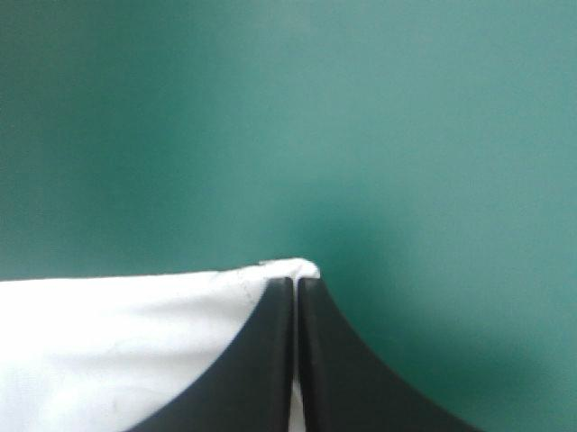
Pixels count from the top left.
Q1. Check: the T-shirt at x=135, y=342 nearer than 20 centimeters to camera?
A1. Yes.

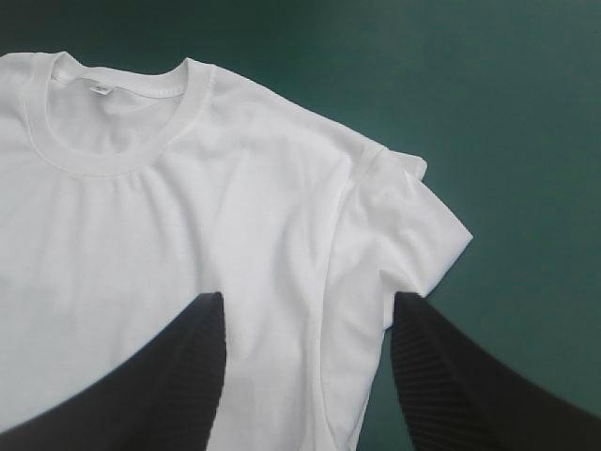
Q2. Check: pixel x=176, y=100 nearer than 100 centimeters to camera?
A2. Yes.

